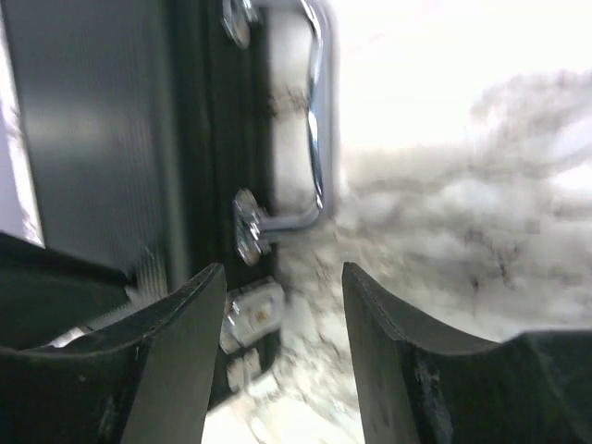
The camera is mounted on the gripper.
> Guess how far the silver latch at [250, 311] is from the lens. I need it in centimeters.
It's about 18.8cm away.
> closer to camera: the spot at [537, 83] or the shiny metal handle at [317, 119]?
The spot at [537, 83], by the look of it.
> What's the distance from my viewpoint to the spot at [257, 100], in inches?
It's about 7.2in away.
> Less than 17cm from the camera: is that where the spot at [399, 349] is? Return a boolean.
True
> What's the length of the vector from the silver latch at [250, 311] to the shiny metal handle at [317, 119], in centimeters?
That's roughly 10.1cm.
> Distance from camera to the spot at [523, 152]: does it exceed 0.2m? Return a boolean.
False
